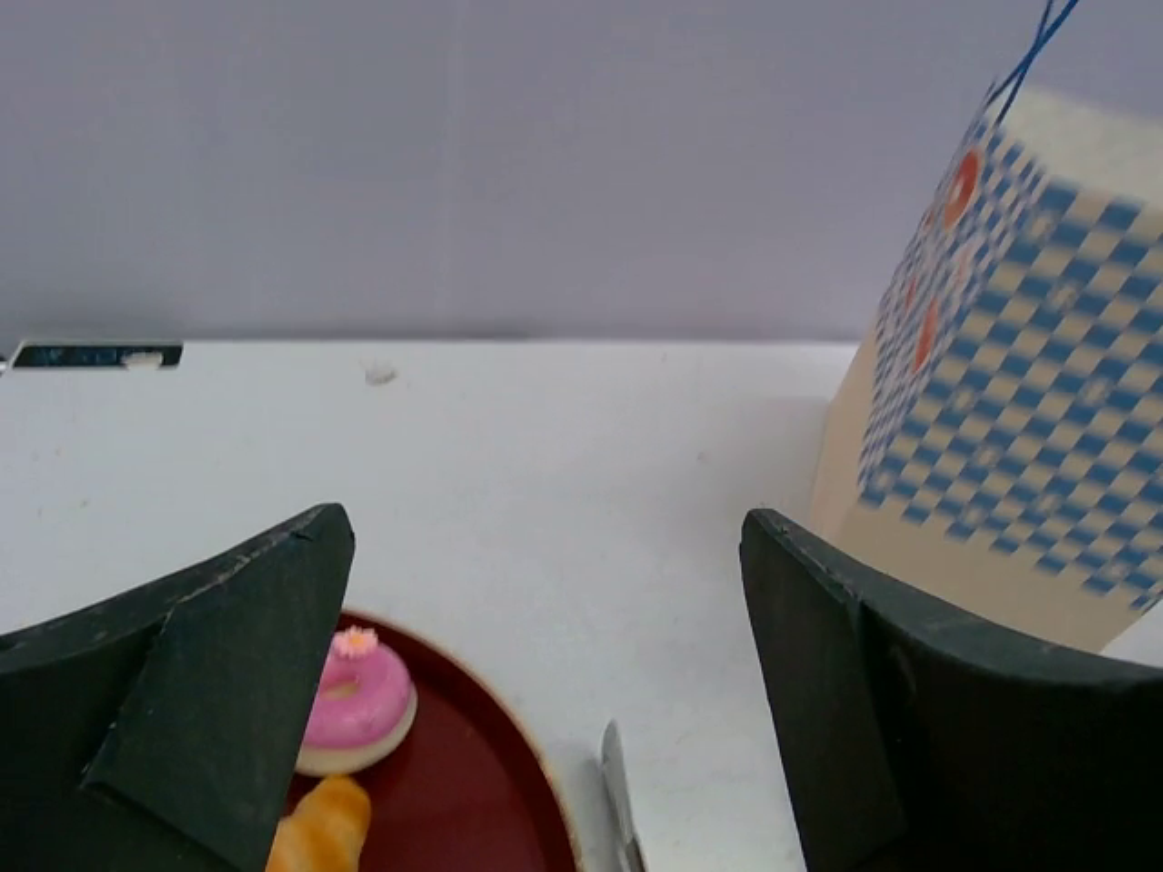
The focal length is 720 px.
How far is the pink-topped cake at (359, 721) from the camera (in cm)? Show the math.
Real size ≈ 5.9 cm
Edges: (345, 773), (382, 645)
Size in the image = √((382 − 345)² + (773 − 645)²) = 133 px
Depth = focal length × real size ÷ size in the image = 720 × 5.9 ÷ 133 = 31.9 cm
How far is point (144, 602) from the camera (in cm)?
9.3
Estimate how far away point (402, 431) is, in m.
0.531
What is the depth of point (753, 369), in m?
0.680
